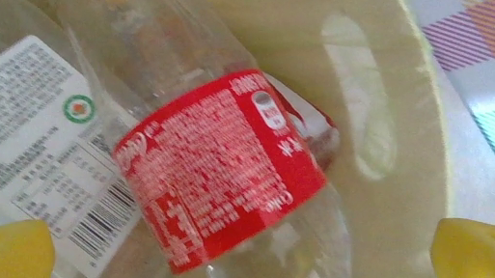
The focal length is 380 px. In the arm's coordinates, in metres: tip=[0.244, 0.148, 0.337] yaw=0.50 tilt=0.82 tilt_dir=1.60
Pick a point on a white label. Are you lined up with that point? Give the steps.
White label: pixel (13, 123)
Going straight down, the gripper lands at: (216, 233)
Gap right in the image: about -0.059 m
Gap up in the image: about 0.037 m
Image right, in the arm's axes = (cos(yaw), sin(yaw)) = (cos(0.50), sin(0.50)) = (0.878, 0.479)
Image up, in the arm's axes = (-sin(yaw), cos(yaw)) = (-0.479, 0.878)
Move = gap right * image right + gap up * image up = -0.059 * (0.878, 0.479) + 0.037 * (-0.479, 0.878) = (-0.070, 0.004) m
Target = tip + move = (0.244, 0.148) + (-0.070, 0.004) = (0.174, 0.152) m
Length of the move = sqrt((-0.070)^2 + 0.004^2) = 0.070 m
Lined up (within 0.02 m)? 0.070 >= 0.02, so no
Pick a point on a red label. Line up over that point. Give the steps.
Red label: pixel (215, 172)
Going straight down, the gripper lands at: (216, 233)
Gap right in the image: about -0.001 m
Gap up in the image: about 0.017 m
Image right, in the arm's axes = (cos(yaw), sin(yaw)) = (cos(0.50), sin(0.50)) = (0.878, 0.479)
Image up, in the arm's axes = (-sin(yaw), cos(yaw)) = (-0.479, 0.878)
Move = gap right * image right + gap up * image up = -0.001 * (0.878, 0.479) + 0.017 * (-0.479, 0.878) = (-0.009, 0.014) m
Target = tip + move = (0.244, 0.148) + (-0.009, 0.014) = (0.235, 0.162) m
Length of the move = sqrt((-0.009)^2 + 0.014^2) = 0.017 m
Lined up to begin with (within 0.02 m)? 0.017 < 0.02, so yes
